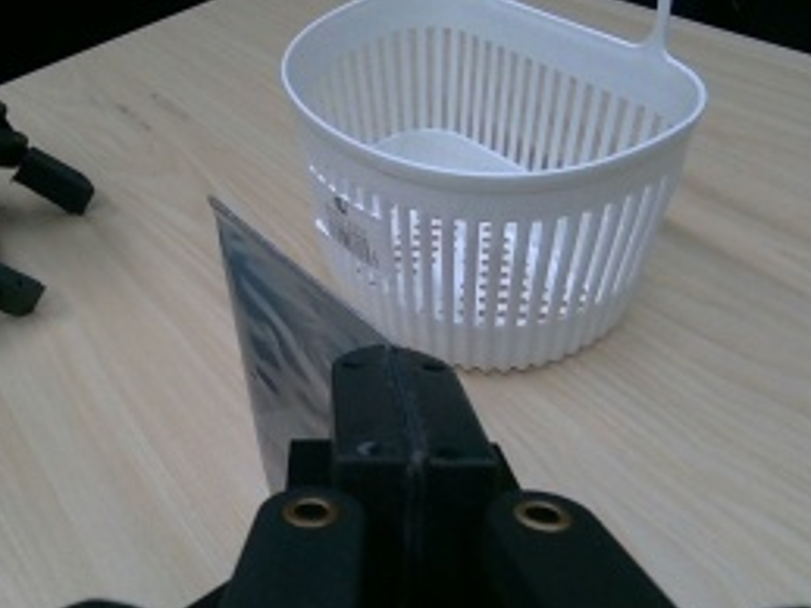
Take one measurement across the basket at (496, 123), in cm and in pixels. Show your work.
Actual size ≈ 13.1 cm
Edges: (318, 209), (694, 124)
Apparent size = sqrt((694 - 318)^2 + (209 - 124)^2) = 385 px
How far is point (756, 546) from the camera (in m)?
0.222
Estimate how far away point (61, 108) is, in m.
0.487
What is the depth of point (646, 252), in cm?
25.5
